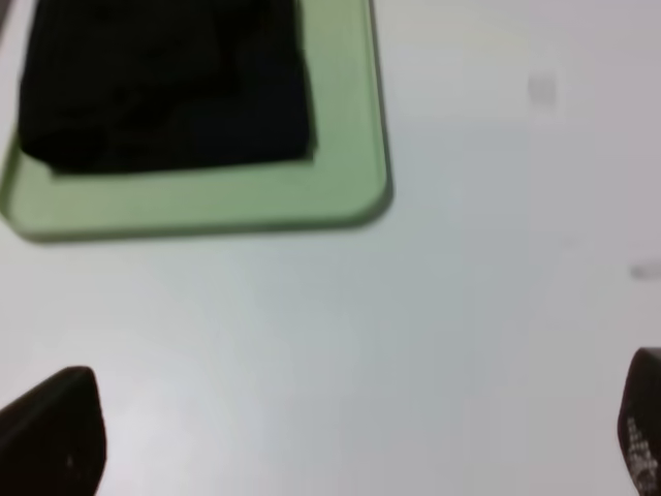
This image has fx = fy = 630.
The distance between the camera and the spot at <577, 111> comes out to 0.461 m.
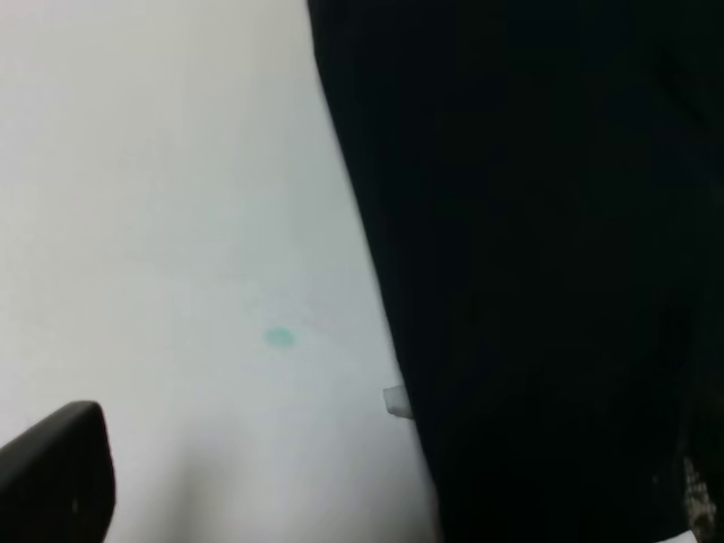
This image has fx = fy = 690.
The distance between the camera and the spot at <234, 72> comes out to 0.214 m.
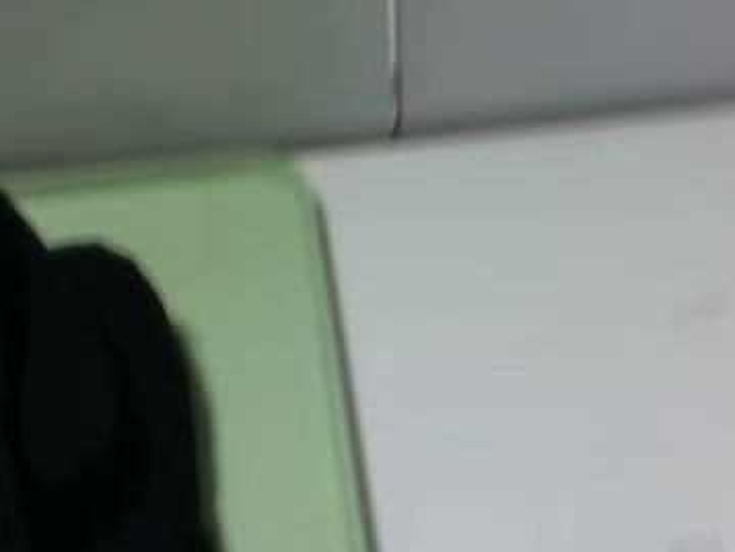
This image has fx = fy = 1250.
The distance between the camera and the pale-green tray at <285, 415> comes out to 0.494 m.
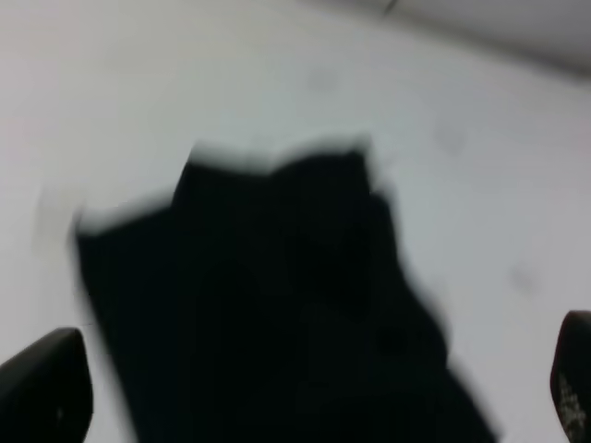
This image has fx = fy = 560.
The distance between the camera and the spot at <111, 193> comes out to 0.298 m.
